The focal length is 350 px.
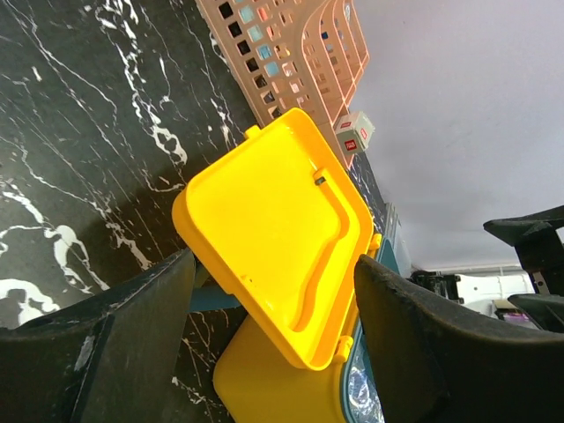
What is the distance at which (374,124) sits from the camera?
84.1 cm

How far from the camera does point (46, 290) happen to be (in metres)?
0.205

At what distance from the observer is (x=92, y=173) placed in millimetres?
242

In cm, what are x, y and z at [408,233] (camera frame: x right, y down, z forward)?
(39.4, 6.0, 102.4)

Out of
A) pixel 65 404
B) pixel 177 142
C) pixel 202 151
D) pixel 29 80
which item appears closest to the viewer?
pixel 65 404

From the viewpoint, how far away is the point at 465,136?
2.605 feet

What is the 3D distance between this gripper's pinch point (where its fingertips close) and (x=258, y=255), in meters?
0.114

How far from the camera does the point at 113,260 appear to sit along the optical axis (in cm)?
24.5

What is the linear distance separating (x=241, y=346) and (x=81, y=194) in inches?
7.26

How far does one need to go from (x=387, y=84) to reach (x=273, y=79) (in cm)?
47.0

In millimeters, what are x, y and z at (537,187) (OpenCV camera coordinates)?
(626, -63, 817)

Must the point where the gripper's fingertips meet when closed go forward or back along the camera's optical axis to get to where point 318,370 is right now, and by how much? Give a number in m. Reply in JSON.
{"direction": "forward", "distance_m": 0.083}

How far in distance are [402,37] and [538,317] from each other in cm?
58.3

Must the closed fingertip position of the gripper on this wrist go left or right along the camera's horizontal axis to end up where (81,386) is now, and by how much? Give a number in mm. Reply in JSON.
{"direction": "left", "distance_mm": 35}

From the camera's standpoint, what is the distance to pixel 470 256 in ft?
3.291

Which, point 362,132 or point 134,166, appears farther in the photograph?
point 362,132

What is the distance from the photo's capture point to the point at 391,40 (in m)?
0.718

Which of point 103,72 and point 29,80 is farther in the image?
point 103,72

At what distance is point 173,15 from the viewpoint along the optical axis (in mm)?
339

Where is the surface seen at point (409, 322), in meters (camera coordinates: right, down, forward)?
(0.033, 0.026, 0.084)

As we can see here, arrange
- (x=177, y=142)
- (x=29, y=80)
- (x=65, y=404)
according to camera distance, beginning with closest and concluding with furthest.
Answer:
(x=65, y=404) < (x=29, y=80) < (x=177, y=142)

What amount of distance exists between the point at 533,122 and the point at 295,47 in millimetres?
642

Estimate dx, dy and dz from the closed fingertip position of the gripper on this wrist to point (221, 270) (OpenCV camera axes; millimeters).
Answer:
(-31, 16, 61)

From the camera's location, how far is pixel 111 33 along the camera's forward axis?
27.4 cm

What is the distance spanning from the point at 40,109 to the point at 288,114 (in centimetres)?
20.4

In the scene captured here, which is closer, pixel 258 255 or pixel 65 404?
pixel 65 404

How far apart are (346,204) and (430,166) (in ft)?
1.952
